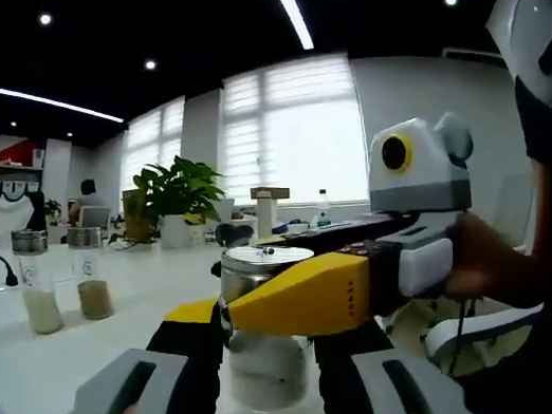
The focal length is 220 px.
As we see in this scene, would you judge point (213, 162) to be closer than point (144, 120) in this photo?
Yes

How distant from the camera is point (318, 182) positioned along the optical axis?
7.364ft

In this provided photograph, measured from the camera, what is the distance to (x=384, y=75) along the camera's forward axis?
6.235 ft

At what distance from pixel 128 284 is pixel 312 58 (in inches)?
110.41

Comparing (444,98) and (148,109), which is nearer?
(444,98)

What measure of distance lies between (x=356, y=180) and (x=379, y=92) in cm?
99.2

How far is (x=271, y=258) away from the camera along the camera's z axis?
0.092 meters

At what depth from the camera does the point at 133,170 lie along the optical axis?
3.276m

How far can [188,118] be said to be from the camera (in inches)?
109.82

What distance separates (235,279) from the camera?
87 mm

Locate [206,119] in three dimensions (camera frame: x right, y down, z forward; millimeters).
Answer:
(-912, -1153, 2677)

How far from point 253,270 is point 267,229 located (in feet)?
3.130

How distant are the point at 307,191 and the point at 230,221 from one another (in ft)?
4.540

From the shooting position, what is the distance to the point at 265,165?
244.0 centimetres

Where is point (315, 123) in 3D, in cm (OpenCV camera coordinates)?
(43.1, -90.2, 224.5)

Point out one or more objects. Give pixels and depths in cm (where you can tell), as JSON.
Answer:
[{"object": "round metal lid", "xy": [261, 259], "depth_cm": 8.9}, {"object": "white table", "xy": [20, 369]}, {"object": "potted plant", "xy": [179, 192], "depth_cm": 77.4}, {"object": "seasoning bottle", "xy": [265, 358], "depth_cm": 8.3}]

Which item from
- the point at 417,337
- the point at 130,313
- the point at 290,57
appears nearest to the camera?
the point at 130,313

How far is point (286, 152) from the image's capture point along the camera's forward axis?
2.360 metres
